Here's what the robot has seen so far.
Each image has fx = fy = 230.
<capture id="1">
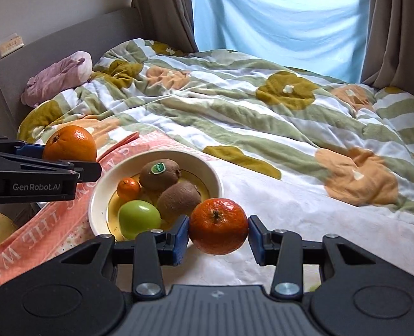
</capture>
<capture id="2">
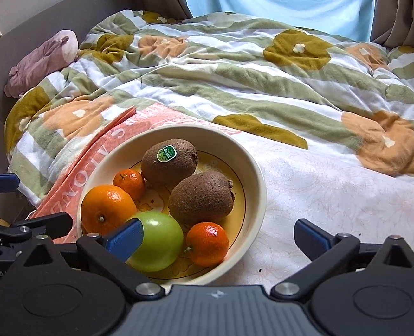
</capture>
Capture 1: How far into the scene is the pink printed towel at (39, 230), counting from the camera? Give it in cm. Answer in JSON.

{"value_cm": 29.1}

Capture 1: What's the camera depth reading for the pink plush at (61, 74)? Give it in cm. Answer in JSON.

{"value_cm": 92.0}

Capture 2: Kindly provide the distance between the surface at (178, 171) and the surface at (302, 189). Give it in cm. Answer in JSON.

{"value_cm": 13.6}

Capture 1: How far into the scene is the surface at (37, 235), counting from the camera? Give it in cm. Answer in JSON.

{"value_cm": 28.8}

